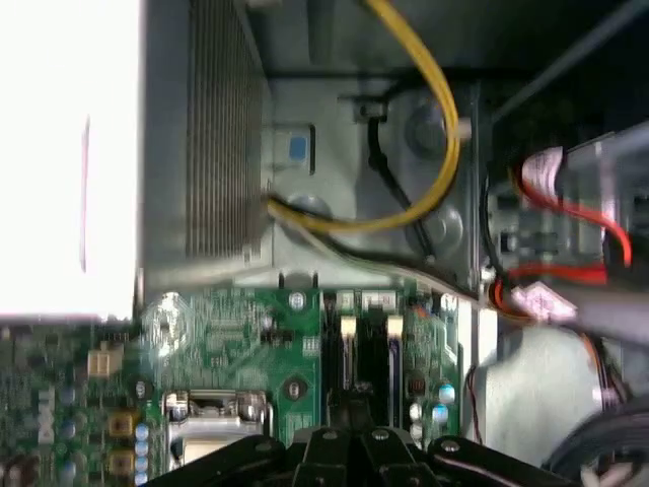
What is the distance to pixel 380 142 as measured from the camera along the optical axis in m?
0.21

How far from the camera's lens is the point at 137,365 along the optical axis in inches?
7.70

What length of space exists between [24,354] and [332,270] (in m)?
0.16

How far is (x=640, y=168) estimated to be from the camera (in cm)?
13.9

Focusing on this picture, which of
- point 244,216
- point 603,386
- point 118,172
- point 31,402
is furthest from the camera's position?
point 31,402

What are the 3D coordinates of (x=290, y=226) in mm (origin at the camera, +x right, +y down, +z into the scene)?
(-17, -11, 207)

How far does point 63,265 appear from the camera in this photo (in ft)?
0.18

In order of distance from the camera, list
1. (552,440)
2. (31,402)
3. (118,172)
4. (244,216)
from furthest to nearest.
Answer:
(552,440) → (31,402) → (244,216) → (118,172)

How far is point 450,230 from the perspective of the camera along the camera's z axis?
0.21m

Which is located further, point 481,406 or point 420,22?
point 481,406

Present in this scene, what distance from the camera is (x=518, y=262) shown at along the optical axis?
7.94 inches

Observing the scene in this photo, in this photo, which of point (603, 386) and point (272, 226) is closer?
point (603, 386)

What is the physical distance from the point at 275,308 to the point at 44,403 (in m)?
0.12

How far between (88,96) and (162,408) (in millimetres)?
174

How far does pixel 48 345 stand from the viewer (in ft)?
0.64

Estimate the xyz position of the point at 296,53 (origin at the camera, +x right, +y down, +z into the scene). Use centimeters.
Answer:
(-1.2, -9.0, 18.4)

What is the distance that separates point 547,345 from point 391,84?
161 mm

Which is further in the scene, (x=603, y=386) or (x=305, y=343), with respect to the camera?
(x=305, y=343)

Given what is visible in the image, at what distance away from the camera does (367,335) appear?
0.19 meters

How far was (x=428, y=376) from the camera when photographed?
0.636 ft

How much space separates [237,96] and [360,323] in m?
0.12

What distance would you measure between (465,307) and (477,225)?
0.138 feet

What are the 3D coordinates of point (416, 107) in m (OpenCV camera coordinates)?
(0.049, -0.074, 0.210)
